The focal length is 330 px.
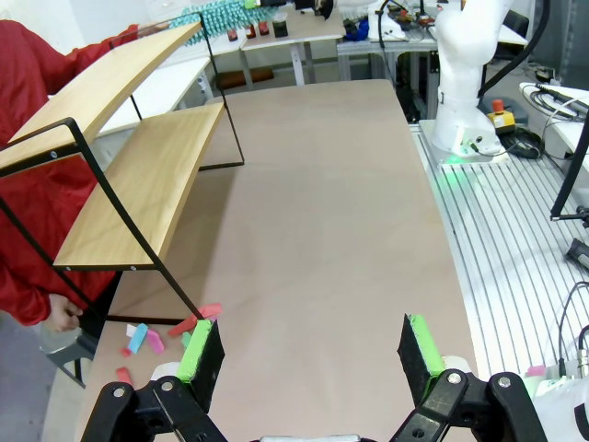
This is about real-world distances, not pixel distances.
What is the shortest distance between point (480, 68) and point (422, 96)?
162.2 cm

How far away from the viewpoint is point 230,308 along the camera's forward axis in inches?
19.81

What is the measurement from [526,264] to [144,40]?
91.6 cm

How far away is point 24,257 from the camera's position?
51.2 cm

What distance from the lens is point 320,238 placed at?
572 mm

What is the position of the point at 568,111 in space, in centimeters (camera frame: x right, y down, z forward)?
(88.2, -37.8, 79.5)

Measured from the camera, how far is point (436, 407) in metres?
0.077

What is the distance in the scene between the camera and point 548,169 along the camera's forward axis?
79.8cm

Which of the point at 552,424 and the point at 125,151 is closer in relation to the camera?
the point at 552,424

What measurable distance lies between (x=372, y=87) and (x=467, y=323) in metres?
0.757

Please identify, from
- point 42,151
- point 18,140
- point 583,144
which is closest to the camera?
point 42,151

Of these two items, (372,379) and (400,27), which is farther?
(400,27)

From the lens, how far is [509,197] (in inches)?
29.54

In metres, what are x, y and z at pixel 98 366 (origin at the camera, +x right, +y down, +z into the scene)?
(-0.335, 0.232, 0.453)

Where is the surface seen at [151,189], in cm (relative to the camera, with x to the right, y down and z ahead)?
(-22.6, -5.7, 47.3)

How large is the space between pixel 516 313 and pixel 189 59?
167.8 cm

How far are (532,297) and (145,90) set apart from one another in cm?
154.0

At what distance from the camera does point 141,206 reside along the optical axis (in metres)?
0.449

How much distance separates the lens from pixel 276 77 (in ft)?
10.026

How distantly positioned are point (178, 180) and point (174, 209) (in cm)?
6.6

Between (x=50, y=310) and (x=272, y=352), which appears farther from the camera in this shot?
(x=50, y=310)

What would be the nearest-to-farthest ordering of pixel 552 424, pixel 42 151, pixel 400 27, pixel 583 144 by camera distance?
pixel 42 151 → pixel 552 424 → pixel 583 144 → pixel 400 27

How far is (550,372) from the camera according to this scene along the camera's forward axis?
44.2cm
